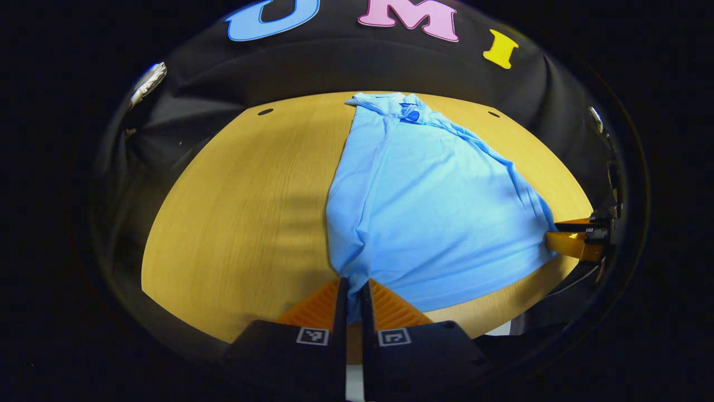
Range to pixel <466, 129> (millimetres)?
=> Approximately 291 millimeters.
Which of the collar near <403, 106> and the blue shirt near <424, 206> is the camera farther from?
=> The collar is more distant.
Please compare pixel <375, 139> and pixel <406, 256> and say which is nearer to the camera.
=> Pixel <406, 256>.
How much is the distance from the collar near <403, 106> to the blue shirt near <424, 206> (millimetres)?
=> ~299 millimeters
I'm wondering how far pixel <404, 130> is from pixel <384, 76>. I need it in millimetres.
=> ~388 millimeters
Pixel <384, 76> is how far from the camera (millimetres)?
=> 469 millimeters from the camera.
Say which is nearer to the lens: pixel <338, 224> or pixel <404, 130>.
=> Pixel <338, 224> is nearer.
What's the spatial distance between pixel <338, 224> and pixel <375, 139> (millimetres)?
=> I get 183 millimeters.
